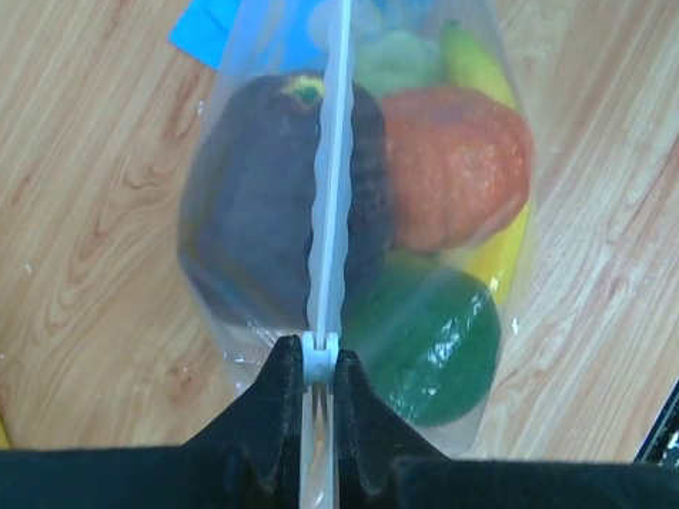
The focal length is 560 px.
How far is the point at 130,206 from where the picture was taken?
38.1 centimetres

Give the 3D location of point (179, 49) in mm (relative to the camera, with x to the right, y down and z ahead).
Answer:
(-111, -142, 389)

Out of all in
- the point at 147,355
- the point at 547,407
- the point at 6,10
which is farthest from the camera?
the point at 6,10

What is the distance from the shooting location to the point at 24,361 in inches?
14.82

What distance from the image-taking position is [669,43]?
359 millimetres

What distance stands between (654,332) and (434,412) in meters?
0.196

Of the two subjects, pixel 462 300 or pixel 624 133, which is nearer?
pixel 462 300

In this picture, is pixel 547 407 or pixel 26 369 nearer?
pixel 547 407

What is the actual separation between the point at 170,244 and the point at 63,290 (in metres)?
0.083

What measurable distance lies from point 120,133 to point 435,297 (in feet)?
0.905

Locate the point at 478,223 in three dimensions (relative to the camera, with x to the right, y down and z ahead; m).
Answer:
(0.052, -0.011, 0.210)

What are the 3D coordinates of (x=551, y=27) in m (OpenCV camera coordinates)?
(0.135, -0.145, 0.367)

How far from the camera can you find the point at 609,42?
1.190ft

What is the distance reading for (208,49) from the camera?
0.384 m

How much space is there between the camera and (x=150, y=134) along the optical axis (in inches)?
15.16

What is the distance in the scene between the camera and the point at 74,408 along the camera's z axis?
370 mm

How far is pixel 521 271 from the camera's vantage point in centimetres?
35.3

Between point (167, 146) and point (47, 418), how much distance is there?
206 millimetres

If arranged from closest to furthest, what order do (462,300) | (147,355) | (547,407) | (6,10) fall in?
1. (462,300)
2. (547,407)
3. (147,355)
4. (6,10)

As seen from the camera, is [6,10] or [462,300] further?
[6,10]

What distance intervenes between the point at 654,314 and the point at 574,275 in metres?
0.053

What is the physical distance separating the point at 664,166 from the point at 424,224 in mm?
226

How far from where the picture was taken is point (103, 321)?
1.228 feet
